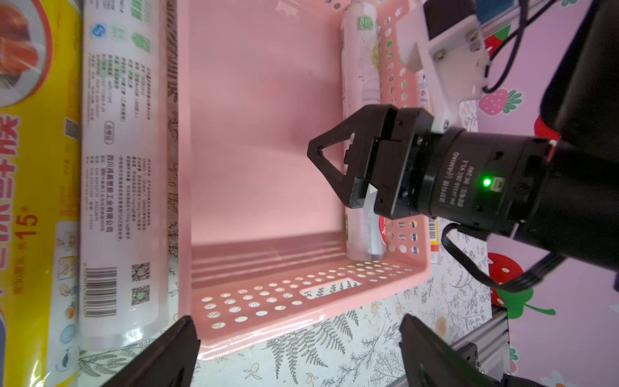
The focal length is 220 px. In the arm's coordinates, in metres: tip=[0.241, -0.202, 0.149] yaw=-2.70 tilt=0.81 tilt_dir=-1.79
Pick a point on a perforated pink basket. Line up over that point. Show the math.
Perforated pink basket: pixel (269, 276)
Spot straight below the gripper: (226, 272)
Gap right in the picture: about 0.043 m
Gap up in the picture: about -0.007 m
Picture right, in the arm's axes = (cos(yaw), sin(yaw)) = (cos(-2.70), sin(-2.70)) = (-0.904, -0.427)
Picture up, in the arm's axes = (-sin(yaw), cos(yaw)) = (0.427, -0.904)
Move = gap right * picture right + gap up * picture up = 0.043 * (-0.904, -0.427) + (-0.007) * (0.427, -0.904) = (-0.042, -0.012) m
New position = tip + move = (0.241, -0.202) + (-0.042, -0.012) = (0.199, -0.214) m
Distance to move = sqrt((-0.042)^2 + (-0.012)^2) = 0.044 m
Already lined up (within 0.02 m)? 0.044 >= 0.02, so no
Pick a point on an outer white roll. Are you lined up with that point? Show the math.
Outer white roll: pixel (123, 273)
Spot straight below the gripper: (226, 272)
Gap right in the picture: about -0.075 m
Gap up in the picture: about 0.013 m
Picture right, in the arm's axes = (cos(yaw), sin(yaw)) = (cos(-2.70), sin(-2.70)) = (-0.904, -0.427)
Picture up, in the arm's axes = (-sin(yaw), cos(yaw)) = (0.427, -0.904)
Move = gap right * picture right + gap up * picture up = -0.075 * (-0.904, -0.427) + 0.013 * (0.427, -0.904) = (0.073, 0.020) m
New position = tip + move = (0.241, -0.202) + (0.073, 0.020) = (0.314, -0.182) m
Distance to move = sqrt(0.073^2 + 0.020^2) = 0.076 m
Lined up (within 0.02 m)? 0.076 >= 0.02, so no
